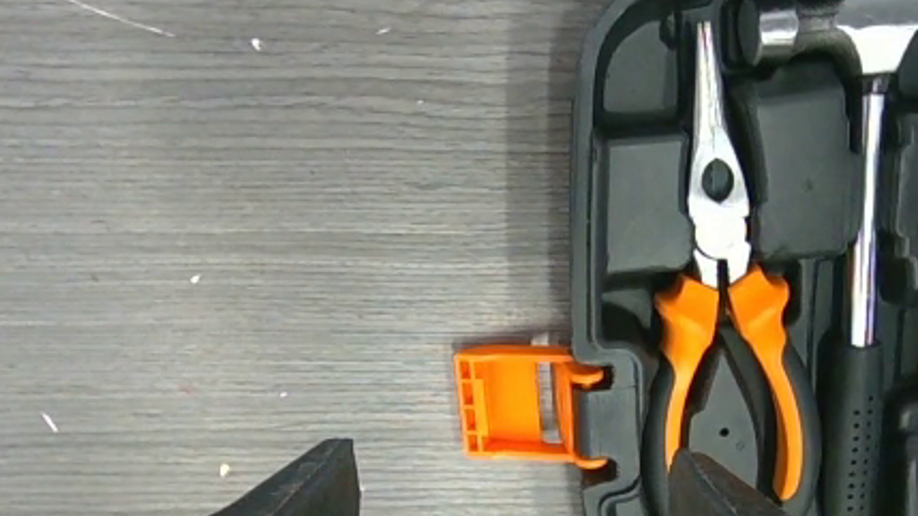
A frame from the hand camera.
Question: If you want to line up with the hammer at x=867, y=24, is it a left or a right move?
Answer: Right.

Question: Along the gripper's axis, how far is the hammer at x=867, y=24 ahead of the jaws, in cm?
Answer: 13.8 centimetres.

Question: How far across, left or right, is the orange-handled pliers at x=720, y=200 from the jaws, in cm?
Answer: Right: 6.0 centimetres.

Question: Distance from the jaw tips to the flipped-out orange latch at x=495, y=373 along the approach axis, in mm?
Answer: 90 millimetres.

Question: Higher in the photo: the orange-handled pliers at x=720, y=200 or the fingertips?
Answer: The orange-handled pliers at x=720, y=200.

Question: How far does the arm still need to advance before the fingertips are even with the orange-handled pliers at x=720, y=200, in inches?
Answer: 4.4 inches.

